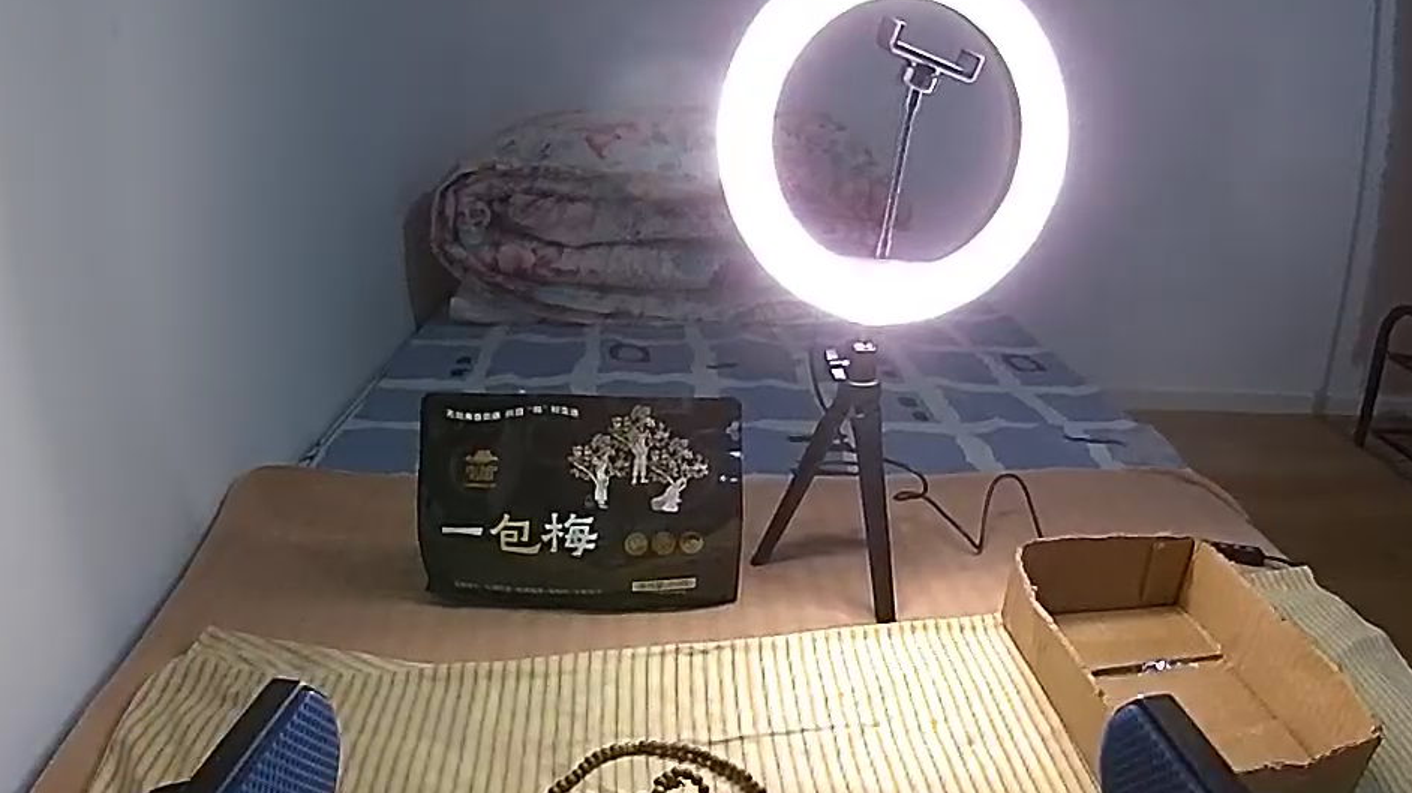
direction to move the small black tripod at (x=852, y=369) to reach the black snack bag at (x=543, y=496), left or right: left
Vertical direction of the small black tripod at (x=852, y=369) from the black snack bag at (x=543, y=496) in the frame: up
